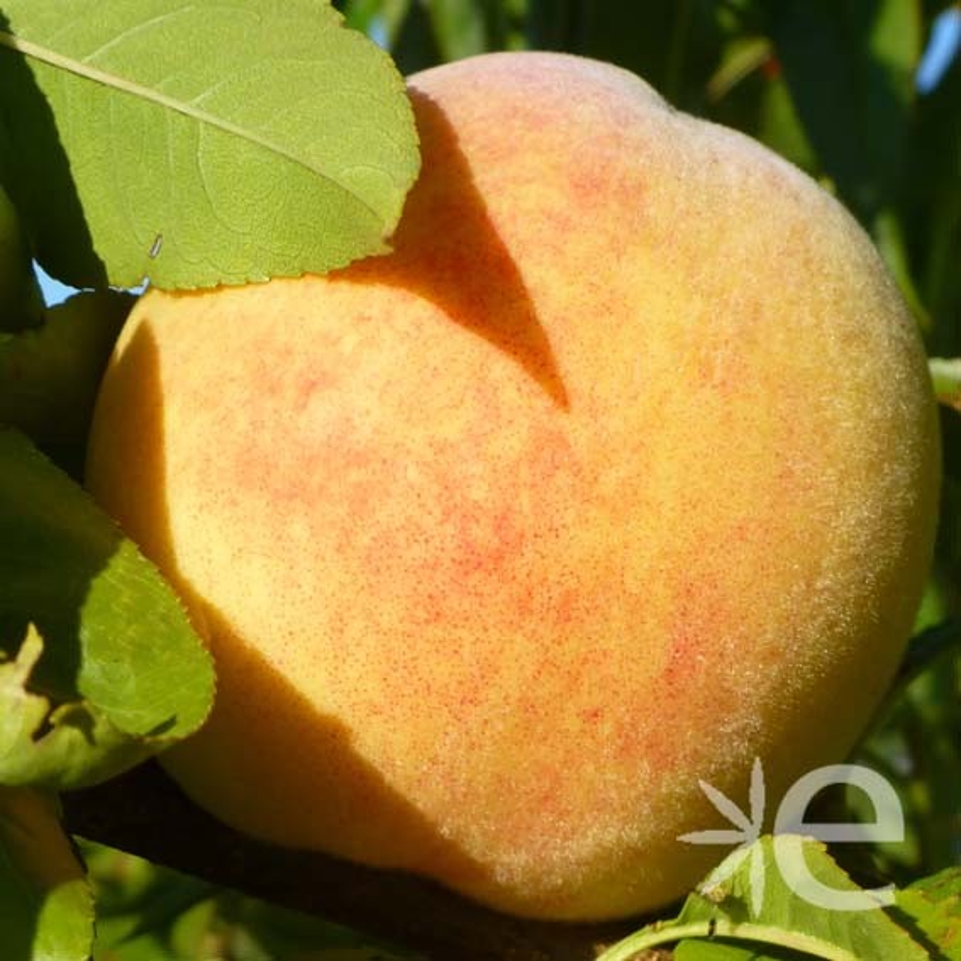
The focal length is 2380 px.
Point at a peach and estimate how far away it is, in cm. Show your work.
Location: (538, 500)
Opposite edges: (239, 826), (816, 188)
Span in pixels = √((816 - 239)² + (826 - 188)²) = 860 px
Real span ≈ 7.5 cm
Depth = focal length · real span / span in pixels = 2380 · 7.5 / 860 = 20.8 cm
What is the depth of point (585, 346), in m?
0.205
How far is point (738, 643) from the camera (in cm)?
20.7
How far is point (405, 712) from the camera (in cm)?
20.5
